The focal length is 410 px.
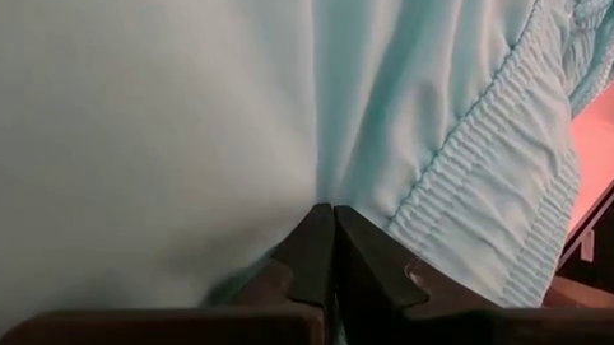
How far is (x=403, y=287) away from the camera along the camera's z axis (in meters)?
0.065

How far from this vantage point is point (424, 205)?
0.139 metres

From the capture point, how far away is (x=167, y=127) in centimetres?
9.1

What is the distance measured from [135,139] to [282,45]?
45 mm

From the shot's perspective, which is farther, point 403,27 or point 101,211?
point 403,27

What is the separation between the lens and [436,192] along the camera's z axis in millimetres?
141

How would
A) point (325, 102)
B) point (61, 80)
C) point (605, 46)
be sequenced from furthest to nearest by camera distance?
1. point (605, 46)
2. point (325, 102)
3. point (61, 80)

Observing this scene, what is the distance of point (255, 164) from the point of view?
0.105m

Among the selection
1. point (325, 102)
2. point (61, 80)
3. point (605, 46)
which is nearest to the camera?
point (61, 80)

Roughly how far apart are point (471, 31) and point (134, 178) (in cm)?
12.7

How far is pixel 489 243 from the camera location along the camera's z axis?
6.10 inches

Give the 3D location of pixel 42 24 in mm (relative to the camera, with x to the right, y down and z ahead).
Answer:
(-50, -28, 75)

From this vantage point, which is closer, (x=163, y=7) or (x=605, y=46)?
(x=163, y=7)

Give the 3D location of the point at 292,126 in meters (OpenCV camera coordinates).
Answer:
(-0.004, -0.013, 0.113)

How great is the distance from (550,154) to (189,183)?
150 mm

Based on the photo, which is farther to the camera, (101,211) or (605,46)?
(605,46)

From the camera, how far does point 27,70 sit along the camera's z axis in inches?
2.94

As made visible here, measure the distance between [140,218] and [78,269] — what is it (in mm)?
16

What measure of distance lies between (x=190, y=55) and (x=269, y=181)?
37 millimetres

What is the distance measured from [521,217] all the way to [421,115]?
65 mm

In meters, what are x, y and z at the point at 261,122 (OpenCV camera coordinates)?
(-0.012, -0.013, 0.106)

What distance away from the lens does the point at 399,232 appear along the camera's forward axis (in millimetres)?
134

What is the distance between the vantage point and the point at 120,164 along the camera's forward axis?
0.284 ft
